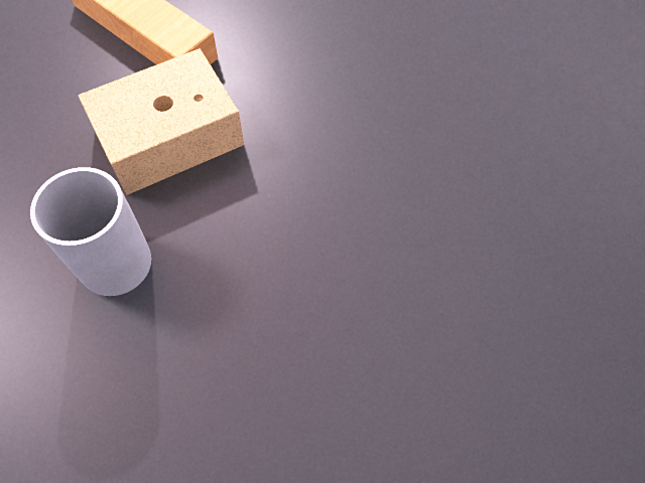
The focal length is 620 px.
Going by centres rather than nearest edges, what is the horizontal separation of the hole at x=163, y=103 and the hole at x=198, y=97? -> 0.021 m
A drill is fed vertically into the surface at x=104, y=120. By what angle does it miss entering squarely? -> 0°
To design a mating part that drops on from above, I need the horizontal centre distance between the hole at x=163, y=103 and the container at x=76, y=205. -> 0.093 m
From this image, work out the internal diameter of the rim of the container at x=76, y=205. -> 0.039 m
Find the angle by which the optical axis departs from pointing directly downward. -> 27°
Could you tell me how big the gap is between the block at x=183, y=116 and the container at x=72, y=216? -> 0.024 m
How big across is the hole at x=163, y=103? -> 0.012 m
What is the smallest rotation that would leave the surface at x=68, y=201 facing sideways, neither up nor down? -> 0°
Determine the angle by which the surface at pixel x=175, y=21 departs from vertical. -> 90°
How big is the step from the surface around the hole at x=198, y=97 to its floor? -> 0.003 m
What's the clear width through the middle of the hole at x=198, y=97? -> 0.006 m
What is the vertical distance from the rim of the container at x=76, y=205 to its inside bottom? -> 0.064 m
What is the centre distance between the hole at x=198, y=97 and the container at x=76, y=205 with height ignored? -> 0.104 m
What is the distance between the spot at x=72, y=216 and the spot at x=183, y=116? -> 0.087 m
